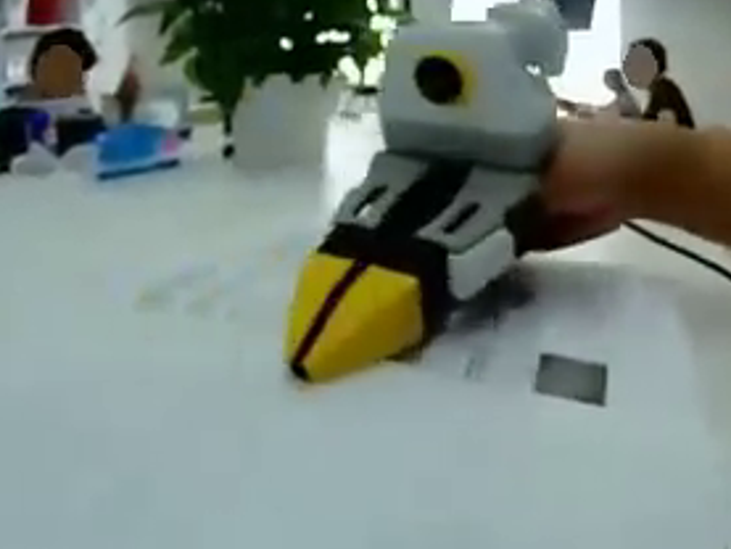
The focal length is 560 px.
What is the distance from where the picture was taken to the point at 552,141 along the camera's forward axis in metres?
0.250

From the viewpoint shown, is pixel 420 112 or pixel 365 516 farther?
pixel 420 112

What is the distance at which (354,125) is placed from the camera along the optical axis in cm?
148.1

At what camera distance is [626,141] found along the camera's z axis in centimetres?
27.1

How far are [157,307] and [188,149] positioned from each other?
84.5 cm

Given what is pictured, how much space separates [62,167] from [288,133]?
1.505ft

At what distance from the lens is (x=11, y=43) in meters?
4.089

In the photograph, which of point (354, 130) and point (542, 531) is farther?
point (354, 130)

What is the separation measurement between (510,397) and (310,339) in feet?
0.254

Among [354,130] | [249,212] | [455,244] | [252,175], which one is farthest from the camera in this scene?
[354,130]

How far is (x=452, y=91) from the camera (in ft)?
0.787

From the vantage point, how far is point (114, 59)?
530.3 cm

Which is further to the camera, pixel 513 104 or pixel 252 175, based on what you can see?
pixel 252 175

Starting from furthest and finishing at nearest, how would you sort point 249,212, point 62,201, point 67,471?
point 62,201 > point 249,212 > point 67,471

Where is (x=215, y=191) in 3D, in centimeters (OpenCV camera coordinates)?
(-16.5, -9.6, 60.4)

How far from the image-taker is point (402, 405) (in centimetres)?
19.5

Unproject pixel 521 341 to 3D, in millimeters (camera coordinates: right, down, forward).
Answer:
(70, 29, 242)

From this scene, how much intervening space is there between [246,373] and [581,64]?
206.13 inches

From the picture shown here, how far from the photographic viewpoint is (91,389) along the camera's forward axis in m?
0.202

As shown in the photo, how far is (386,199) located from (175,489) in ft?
0.499

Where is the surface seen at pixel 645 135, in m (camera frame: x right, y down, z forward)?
(0.152, -0.082, 0.275)

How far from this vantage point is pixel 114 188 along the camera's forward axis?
65.9 centimetres

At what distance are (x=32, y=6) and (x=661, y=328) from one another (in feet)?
19.959
